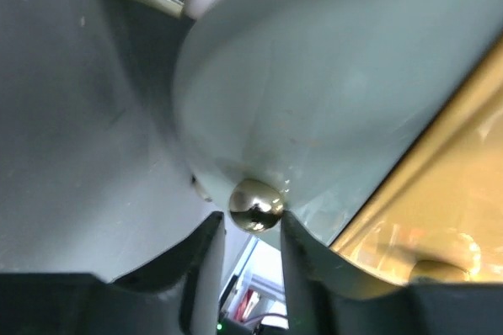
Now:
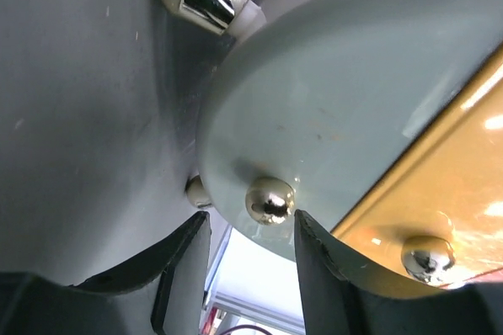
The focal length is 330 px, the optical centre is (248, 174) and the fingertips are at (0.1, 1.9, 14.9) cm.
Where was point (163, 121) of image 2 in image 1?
[147, 111]
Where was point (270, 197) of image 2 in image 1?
[255, 202]
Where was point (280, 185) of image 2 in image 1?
[266, 190]
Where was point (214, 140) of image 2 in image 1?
[191, 138]
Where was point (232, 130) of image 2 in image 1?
[205, 129]
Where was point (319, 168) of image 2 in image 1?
[304, 174]
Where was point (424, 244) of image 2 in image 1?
[435, 270]
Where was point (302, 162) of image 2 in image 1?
[284, 166]
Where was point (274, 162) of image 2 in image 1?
[256, 164]
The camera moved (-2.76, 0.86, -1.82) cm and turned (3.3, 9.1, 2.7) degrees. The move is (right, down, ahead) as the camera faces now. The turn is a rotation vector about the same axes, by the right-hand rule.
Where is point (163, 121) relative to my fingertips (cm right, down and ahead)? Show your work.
In image 1: (147, 111)
Lens distortion: small
With the camera's turn undone = (147, 111) rotated by (-3.3, -9.1, -2.7) degrees = (85, 133)
Shift in x = 85 - 163 = -78 px
Pixels from centre = 85 - 248 = -163 px
Depth = (focal length * move right - pixels from centre * move ahead) / shift = (330 * (-2.76) - (-163) * (-1.82)) / (-78) = (-910.8 - 296.66) / (-78) = -1207.46 / (-78) = 15.5 cm
Right of the camera = (x - centre x) * depth / focal length = (163 - 248) * 15.5 / 330 = -4.0 cm
Down from the camera = (y - centre y) * depth / focal length = (121 - 174) * 15.5 / 330 = -2.5 cm
From the fingertips = (right, down, depth) - fingertips = (-4.0, -2.5, 15.5) - (0.1, 1.9, 14.9) = (-4.1, -4.4, 0.6) cm
Between the fingers? no
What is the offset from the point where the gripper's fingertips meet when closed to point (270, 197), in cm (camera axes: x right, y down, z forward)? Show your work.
In image 1: (255, 202)
Lens distortion: small
With the camera's turn undone = (255, 202) rotated by (-3.3, -9.1, -2.7) degrees = (204, 223)
Shift in x = 204 - 270 = -66 px
Pixels from centre = 204 - 248 = -44 px
Depth = (focal length * move right - pixels from centre * move ahead) / shift = (330 * (-2.76) - (-44) * (-1.82)) / (-66) = (-910.8 - 80.08) / (-66) = -990.88 / (-66) = 15.0 cm
Right of the camera = (x - centre x) * depth / focal length = (270 - 248) * 15.0 / 330 = 1.0 cm
Down from the camera = (y - centre y) * depth / focal length = (197 - 174) * 15.0 / 330 = 1.0 cm
From the fingertips = (right, down, depth) - fingertips = (1.0, 1.0, 15.0) - (0.1, 1.9, 14.9) = (0.9, -0.9, 0.1) cm
Between the fingers? maybe
